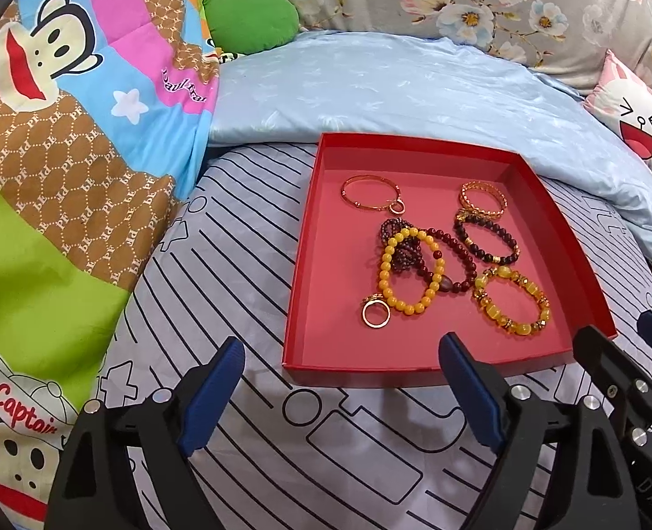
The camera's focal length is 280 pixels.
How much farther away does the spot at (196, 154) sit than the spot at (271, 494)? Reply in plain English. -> The spot at (196, 154) is 19.4 centimeters farther back.
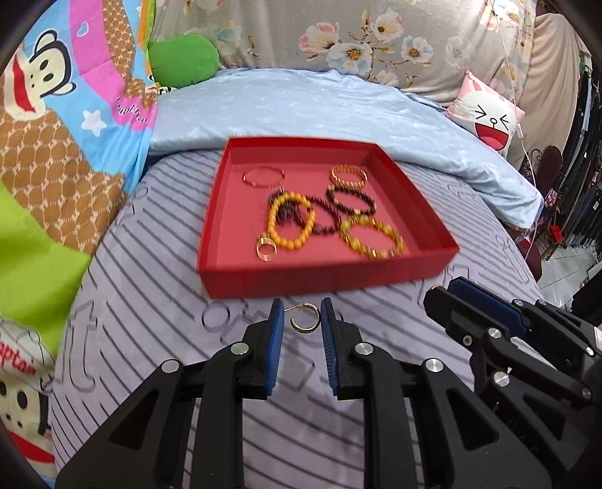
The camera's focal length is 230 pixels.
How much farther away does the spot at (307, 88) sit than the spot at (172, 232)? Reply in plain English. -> The spot at (307, 88) is 42.5 centimeters farther back.
